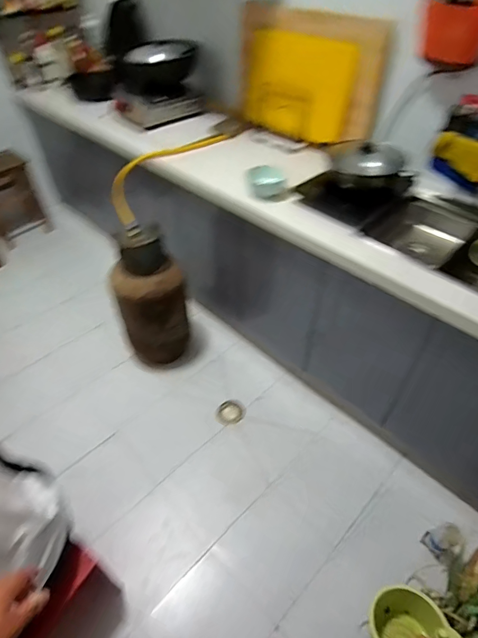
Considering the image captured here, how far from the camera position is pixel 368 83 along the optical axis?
1.45m

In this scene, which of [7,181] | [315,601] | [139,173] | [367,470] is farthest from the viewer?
[7,181]

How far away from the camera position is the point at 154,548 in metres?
1.36

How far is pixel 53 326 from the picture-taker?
7.097 feet

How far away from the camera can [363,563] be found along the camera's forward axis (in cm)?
132.6

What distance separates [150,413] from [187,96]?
152.7cm

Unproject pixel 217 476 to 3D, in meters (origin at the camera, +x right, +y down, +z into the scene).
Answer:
(-0.084, 0.618, 1.526)

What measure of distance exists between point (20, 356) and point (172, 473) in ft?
3.36

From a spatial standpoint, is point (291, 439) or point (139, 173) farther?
point (139, 173)

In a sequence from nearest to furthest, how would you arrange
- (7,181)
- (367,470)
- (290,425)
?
1. (367,470)
2. (290,425)
3. (7,181)

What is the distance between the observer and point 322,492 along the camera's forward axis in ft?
4.90

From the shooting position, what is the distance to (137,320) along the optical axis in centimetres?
161.4

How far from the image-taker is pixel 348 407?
167.6cm

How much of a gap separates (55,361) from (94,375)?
0.22 metres

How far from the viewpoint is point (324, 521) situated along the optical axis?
4.644ft

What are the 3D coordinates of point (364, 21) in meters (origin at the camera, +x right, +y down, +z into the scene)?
(0.436, -1.034, 1.351)

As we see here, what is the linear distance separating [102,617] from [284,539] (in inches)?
24.62

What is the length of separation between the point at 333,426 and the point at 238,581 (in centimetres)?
69.0

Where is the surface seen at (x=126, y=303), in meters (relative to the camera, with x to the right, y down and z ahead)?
(-0.459, -0.061, 1.581)

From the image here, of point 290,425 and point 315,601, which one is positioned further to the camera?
point 290,425

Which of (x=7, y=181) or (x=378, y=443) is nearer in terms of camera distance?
(x=378, y=443)

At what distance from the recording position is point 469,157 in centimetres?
117.1

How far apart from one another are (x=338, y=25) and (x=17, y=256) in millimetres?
2246
